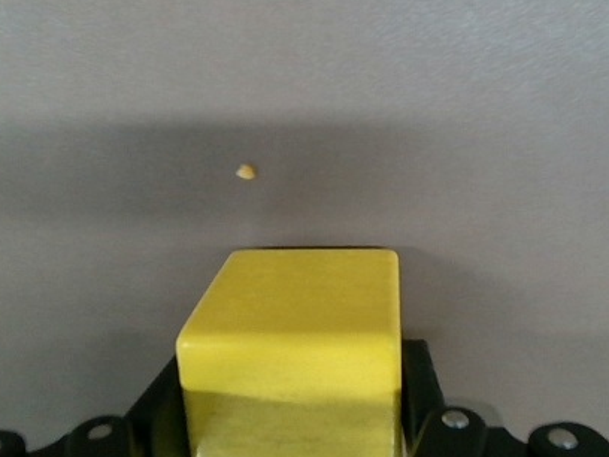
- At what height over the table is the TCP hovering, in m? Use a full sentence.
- The tool tip's height over the table is 0.015 m.
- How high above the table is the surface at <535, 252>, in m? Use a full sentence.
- Measured up from the table, the surface at <535, 252> is at 0.000 m.
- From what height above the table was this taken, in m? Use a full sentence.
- The lens's height over the table is 0.169 m.
